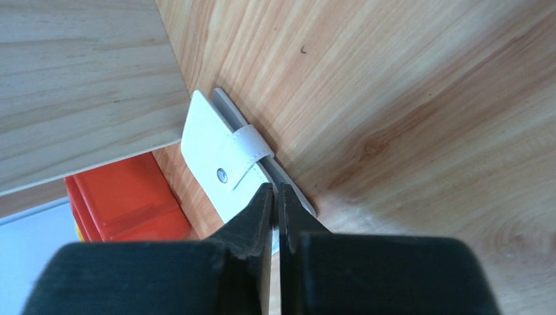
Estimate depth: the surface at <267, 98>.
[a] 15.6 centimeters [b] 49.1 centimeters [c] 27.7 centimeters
a
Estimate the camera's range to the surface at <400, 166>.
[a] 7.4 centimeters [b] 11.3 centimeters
b
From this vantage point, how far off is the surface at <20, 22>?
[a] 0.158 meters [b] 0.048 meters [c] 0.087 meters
a
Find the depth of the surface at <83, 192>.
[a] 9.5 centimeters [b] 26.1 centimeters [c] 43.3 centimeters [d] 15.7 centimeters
b
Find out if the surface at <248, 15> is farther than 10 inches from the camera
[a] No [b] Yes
a
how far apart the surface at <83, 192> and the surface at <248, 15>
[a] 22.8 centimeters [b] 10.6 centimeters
a
